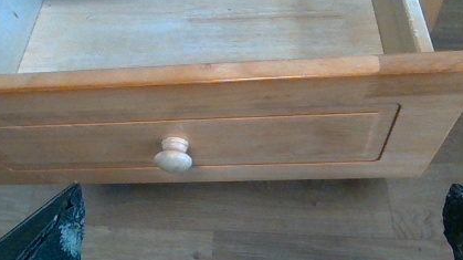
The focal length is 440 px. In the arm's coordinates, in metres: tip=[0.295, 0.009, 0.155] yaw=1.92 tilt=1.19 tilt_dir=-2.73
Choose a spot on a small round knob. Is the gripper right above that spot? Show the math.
Small round knob: pixel (172, 153)
Going straight down, the gripper lands: below the picture
Error right in the picture ≈ -0.063 m
Error up in the picture ≈ 0.109 m
Picture right, in the arm's axes = (cos(yaw), sin(yaw)) = (cos(1.92), sin(1.92)) = (-0.342, 0.940)
Picture up, in the arm's axes = (-sin(yaw), cos(yaw)) = (-0.940, -0.342)
Move = error right × picture right + error up × picture up = -0.063 × (-0.342, 0.940) + 0.109 × (-0.940, -0.342) = (-0.081, -0.096) m
Goal = tip + move = (0.295, 0.009) + (-0.081, -0.096) = (0.214, -0.087) m
Length of the move = √((-0.081)² + (-0.096)²) = 0.126 m
Lined up (within 0.02 m)? 0.126 ≥ 0.02, so no
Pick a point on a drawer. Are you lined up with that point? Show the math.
Drawer: pixel (198, 103)
Going straight down, the gripper lands: below the picture
Error right in the picture ≈ -0.038 m
Error up in the picture ≈ 0.115 m
Picture right, in the arm's axes = (cos(yaw), sin(yaw)) = (cos(1.92), sin(1.92)) = (-0.342, 0.940)
Picture up, in the arm's axes = (-sin(yaw), cos(yaw)) = (-0.940, -0.342)
Move = error right × picture right + error up × picture up = -0.038 × (-0.342, 0.940) + 0.115 × (-0.940, -0.342) = (-0.095, -0.075) m
Goal = tip + move = (0.295, 0.009) + (-0.095, -0.075) = (0.200, -0.066) m
Length of the move = √((-0.095)² + (-0.075)²) = 0.121 m
Lined up (within 0.02 m)? 0.121 ≥ 0.02, so no
